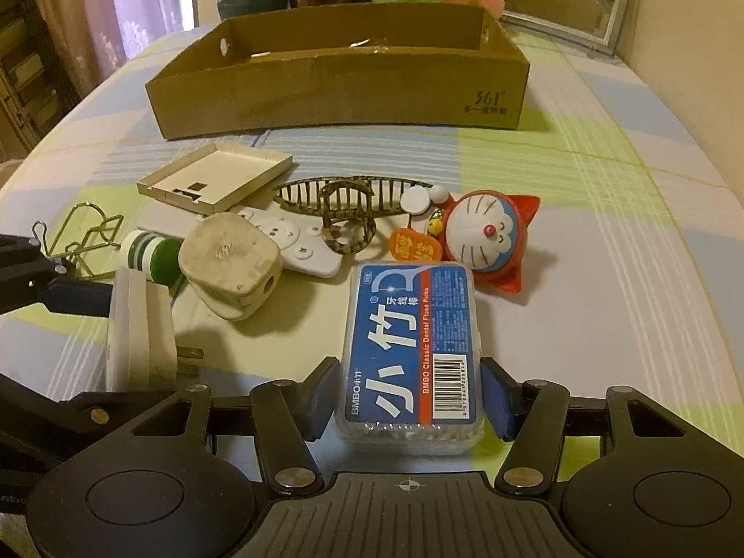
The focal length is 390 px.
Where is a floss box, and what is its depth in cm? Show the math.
Pixel: (409, 349)
Edges: (341, 358), (480, 358)
Apparent size = 480 − 341 = 139 px
True size ≈ 4.8 cm
Depth = focal length × true size ÷ apparent size = 390 × 4.8 ÷ 139 = 13.5 cm
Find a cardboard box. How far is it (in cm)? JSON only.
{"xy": [336, 73], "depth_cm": 27.2}
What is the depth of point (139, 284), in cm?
13.9
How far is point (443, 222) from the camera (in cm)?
19.9
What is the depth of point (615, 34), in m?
0.440
